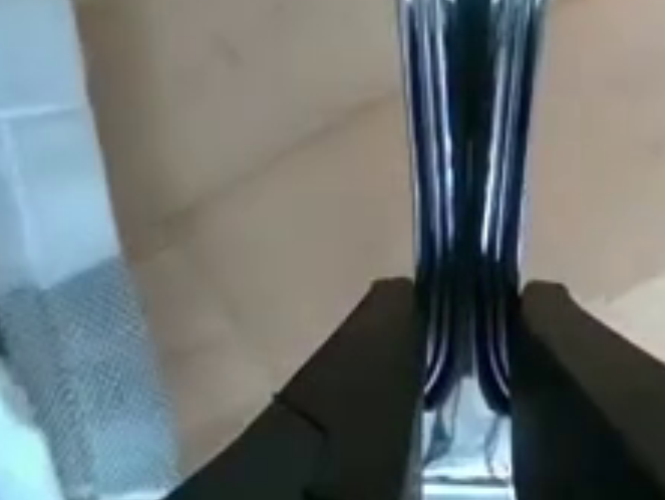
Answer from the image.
Q: the surface at 25,284 further than 50 mm from cam
Answer yes or no.
A: Yes.
Q: Please determine whether the surface at 504,287 is closer to the camera than the surface at 197,323. Answer yes or no.
A: Yes.
Q: Estimate depth: the surface at 594,67. Give it in millimetres.
A: Approx. 142 mm.
Q: the surface at 25,362 or the surface at 266,73 nearer to camera
A: The surface at 25,362.
Q: What's the range from the camera to the surface at 546,456, in millimetres?
A: Approx. 89 mm.
Q: What is the distance between the surface at 594,67 and the surface at 25,284, measured point to point, in millimetres?
A: Approx. 85 mm.
Q: what is distance between the surface at 504,287 and the surface at 25,362
Give it in millimetres.
A: Approx. 55 mm.
Q: Distance, the surface at 197,323 to the surface at 546,456, in millimetres?
A: Approx. 78 mm.
